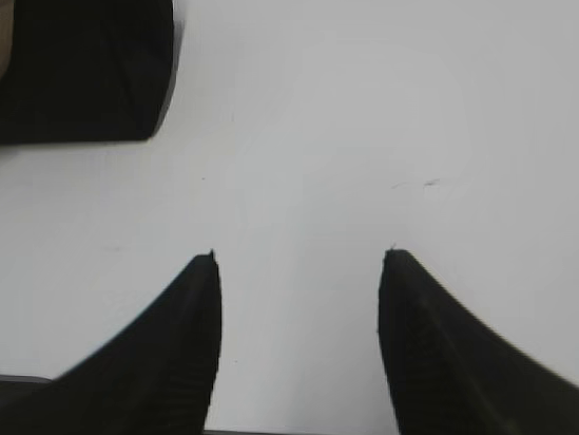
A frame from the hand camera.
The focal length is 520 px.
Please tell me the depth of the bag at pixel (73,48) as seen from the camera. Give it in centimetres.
33.2 cm
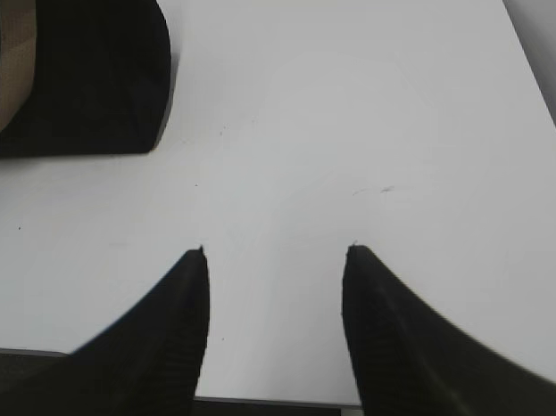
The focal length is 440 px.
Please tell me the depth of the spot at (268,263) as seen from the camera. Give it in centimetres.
34.2 cm
